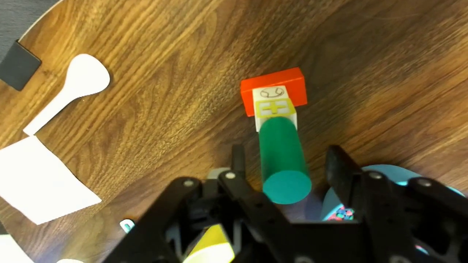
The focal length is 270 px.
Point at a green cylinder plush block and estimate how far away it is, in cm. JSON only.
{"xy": [285, 172], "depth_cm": 15.0}
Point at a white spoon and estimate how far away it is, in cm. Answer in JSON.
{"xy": [88, 77], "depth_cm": 26.8}
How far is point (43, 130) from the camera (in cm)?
31.5
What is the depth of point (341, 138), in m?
0.31
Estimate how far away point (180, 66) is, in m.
0.27
